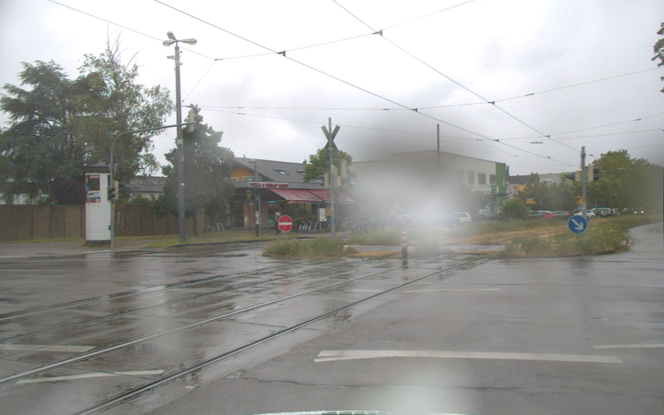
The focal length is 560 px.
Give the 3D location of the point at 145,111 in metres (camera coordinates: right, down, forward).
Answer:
(-13.58, -6.25, 39.52)

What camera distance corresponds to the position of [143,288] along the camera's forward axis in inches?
467

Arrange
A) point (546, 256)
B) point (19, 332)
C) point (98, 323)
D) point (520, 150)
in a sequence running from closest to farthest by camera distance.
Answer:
1. point (19, 332)
2. point (98, 323)
3. point (546, 256)
4. point (520, 150)

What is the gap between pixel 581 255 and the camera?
1667 cm

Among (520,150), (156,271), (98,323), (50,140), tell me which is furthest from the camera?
(50,140)

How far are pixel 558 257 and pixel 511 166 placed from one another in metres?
3.33

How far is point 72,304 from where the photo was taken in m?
10.1

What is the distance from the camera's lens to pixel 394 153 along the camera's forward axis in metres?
78.5

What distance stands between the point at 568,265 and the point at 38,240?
105ft

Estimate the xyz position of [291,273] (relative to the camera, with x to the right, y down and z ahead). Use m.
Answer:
(-1.73, 2.45, 20.79)

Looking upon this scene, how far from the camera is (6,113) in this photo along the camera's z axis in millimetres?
62297

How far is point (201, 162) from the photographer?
3818cm

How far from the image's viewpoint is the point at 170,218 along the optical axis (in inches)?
1705

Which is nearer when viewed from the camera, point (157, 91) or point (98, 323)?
point (98, 323)

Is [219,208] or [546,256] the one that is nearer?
[546,256]

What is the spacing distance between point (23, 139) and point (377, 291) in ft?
195

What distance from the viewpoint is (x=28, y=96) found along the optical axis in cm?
5980

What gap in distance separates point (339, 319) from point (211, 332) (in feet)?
6.03

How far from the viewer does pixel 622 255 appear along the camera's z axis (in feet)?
55.6

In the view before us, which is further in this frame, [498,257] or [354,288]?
[498,257]

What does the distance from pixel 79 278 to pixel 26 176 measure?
50.8 m

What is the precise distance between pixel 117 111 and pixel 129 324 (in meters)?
33.0

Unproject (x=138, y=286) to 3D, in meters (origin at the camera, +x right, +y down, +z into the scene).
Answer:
(-4.31, 1.71, 12.12)
